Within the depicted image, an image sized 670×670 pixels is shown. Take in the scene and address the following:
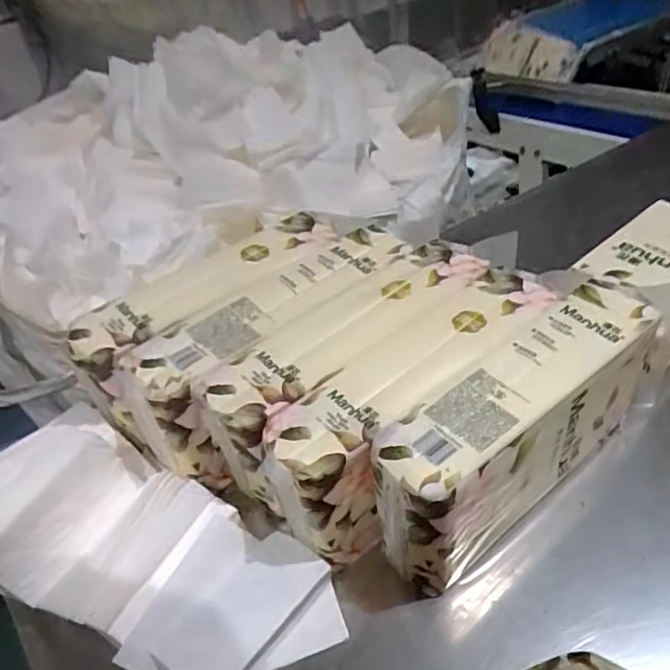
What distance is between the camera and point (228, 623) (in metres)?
0.51

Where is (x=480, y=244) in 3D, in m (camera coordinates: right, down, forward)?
(0.168, -0.097, 0.689)

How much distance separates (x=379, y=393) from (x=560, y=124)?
1.41 metres

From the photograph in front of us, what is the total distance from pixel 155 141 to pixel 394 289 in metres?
0.60

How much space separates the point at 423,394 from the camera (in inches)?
20.64

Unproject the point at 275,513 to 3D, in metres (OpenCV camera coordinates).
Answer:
(-0.062, 0.190, 0.621)

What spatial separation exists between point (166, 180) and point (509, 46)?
3.299 ft

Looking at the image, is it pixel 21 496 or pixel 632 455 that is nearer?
pixel 21 496

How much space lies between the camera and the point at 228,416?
53.7 cm

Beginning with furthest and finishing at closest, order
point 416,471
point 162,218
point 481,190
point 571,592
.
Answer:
point 481,190 > point 162,218 > point 571,592 > point 416,471

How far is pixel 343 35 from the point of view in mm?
1301

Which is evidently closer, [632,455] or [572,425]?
[572,425]

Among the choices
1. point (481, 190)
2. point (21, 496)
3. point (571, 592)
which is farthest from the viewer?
point (481, 190)

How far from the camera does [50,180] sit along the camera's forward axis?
3.641ft

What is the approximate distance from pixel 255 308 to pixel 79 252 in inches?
17.72

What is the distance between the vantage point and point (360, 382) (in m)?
0.55

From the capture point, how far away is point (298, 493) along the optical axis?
0.50 metres

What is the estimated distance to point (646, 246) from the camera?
730 mm

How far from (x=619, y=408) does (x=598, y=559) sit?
16.3 centimetres

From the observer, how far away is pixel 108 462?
60.1 centimetres

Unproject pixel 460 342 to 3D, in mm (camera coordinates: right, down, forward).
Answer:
(122, 9, 571)

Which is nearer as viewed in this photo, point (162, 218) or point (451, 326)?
point (451, 326)

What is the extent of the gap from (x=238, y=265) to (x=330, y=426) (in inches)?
10.28
